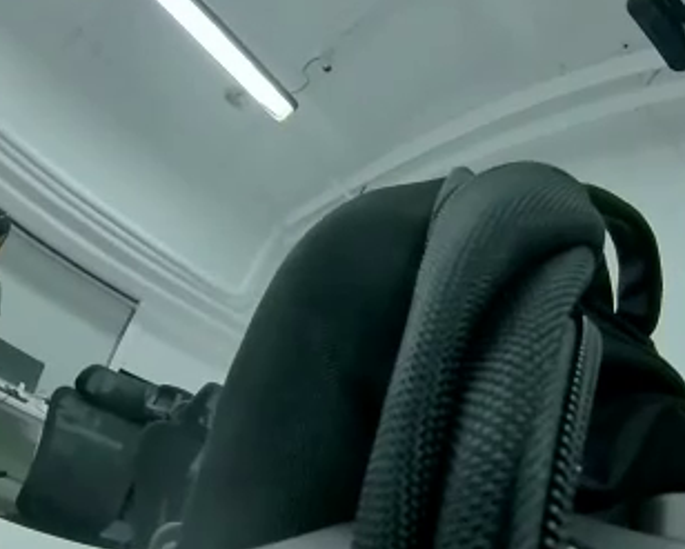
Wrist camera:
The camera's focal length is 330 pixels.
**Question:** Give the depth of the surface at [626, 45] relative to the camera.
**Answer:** about 132.7 cm

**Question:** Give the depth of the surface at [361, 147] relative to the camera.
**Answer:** about 269.9 cm

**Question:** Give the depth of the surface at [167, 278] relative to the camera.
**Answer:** about 280.5 cm

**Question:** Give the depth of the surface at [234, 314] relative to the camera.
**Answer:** about 303.2 cm

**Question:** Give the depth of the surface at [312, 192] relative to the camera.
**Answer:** about 307.1 cm

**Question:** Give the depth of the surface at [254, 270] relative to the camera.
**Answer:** about 290.2 cm

